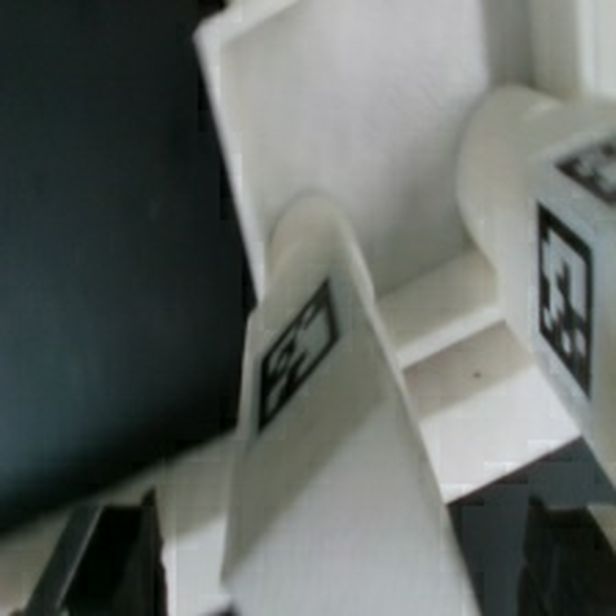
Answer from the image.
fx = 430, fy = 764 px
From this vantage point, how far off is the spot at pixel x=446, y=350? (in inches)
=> 6.0 inches
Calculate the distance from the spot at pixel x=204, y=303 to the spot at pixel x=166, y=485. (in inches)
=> 1.5 inches
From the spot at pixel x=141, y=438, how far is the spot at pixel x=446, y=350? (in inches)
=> 4.4 inches
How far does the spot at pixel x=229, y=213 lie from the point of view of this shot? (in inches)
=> 5.8 inches
